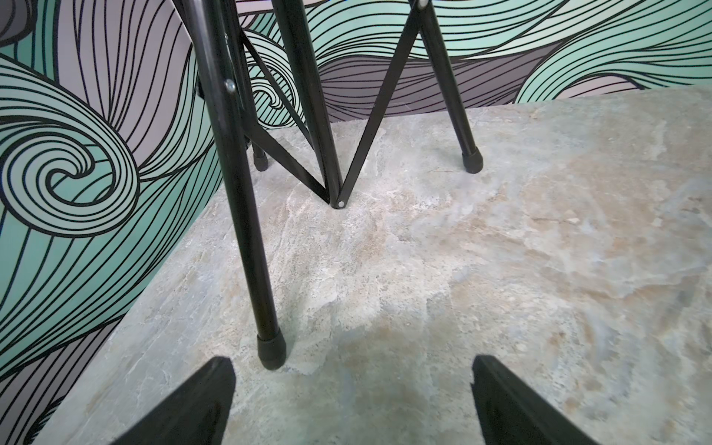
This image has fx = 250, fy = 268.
estimated 3D distance, pixel (x=325, y=396) to pixel (x=289, y=344) = 4.3 centimetres
camera range gap pixel (x=428, y=131) over pixel (x=289, y=344) = 16.0 centimetres
pixel (x=500, y=386) camera depth = 7.6 centimetres
pixel (x=561, y=45) depth = 32.4 centimetres
farther from viewpoint pixel (x=325, y=396) vs pixel (x=490, y=257) = pixel (x=490, y=257)
est. distance pixel (x=561, y=45) to pixel (x=428, y=131) = 19.5 centimetres
line length pixel (x=500, y=386) to pixel (x=490, y=257) = 14.4 centimetres
depth of pixel (x=353, y=392) = 15.5 centimetres
